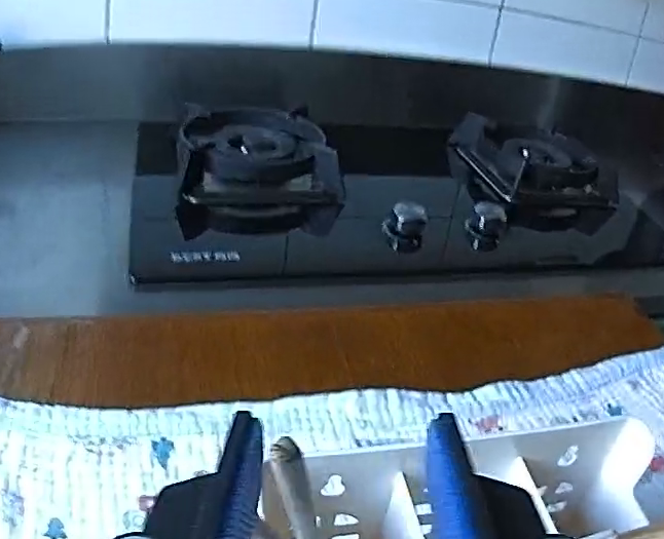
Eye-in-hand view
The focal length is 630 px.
Prompt: What's the distance from my viewpoint to the spot at pixel (x=106, y=72)? Tell me briefly.
Response: Approximately 90.2 centimeters.

Prompt: Are the camera and the spot at pixel (x=172, y=35) more than 200 centimeters apart? True or false?
Response: False.

Prompt: At which pixel can you see the wooden board, and how far away, in cm?
Response: (x=235, y=349), 52.2 centimeters

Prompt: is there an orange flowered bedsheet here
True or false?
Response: False.

Prompt: Where in the image can you see a gas stove?
Response: (x=390, y=205)

